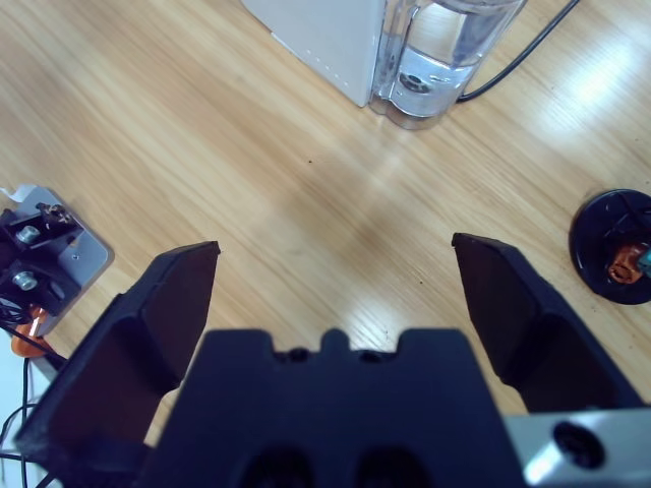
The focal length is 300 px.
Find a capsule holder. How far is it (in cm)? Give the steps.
Position in the image: (615, 247)
Endpoints: (609, 190), (609, 299)
Size in pixels = 299 - 190 = 109 px
Actual size ≈ 10.4 cm
Depth = focal length * actual size / size in pixels = 300 * 10.4 / 109 = 28.6 cm
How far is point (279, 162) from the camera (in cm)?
30.0
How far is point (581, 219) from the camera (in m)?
0.286
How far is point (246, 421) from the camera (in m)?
0.044
